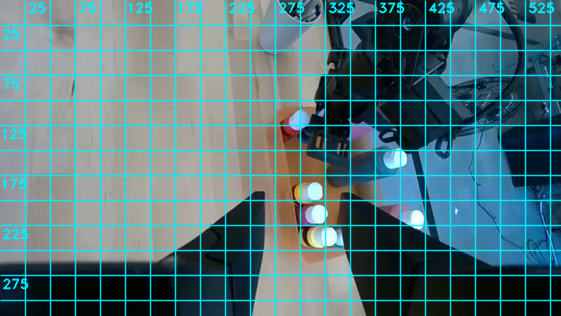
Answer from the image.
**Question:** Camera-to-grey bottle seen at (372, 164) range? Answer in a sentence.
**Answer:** The camera sees the grey bottle seen at (372, 164) at a depth of 44.5 centimetres.

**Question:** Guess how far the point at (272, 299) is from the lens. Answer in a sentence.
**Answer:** Looking through the camera, the point at (272, 299) is about 45.7 centimetres away.

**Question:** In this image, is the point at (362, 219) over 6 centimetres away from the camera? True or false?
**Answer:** True

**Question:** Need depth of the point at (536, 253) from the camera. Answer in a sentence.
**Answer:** As far as I can tell, the point at (536, 253) is 222.8 centimetres from the camera.

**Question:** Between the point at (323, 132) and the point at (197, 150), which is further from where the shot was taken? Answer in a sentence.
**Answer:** Comparing how far the point at (197, 150) and the point at (323, 132) are from the camera, the farther is the point at (197, 150).

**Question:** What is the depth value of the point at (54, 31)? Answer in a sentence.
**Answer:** The point at (54, 31) is at a depth of 41.3 centimetres.

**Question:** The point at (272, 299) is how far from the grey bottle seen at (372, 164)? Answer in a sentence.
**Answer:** The point at (272, 299) lies at a distance from the grey bottle seen at (372, 164) of about 27.0 centimetres.

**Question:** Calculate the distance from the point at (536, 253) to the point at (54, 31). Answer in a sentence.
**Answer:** The distance of the point at (536, 253) from the point at (54, 31) is about 312.2 centimetres.

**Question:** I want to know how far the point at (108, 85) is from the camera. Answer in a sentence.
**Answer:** Measured from the camera, the point at (108, 85) is 42.8 centimetres away.

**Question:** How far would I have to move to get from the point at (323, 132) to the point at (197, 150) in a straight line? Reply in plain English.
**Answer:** Straight-line distance, the point at (323, 132) to the point at (197, 150): 20.8 centimetres.

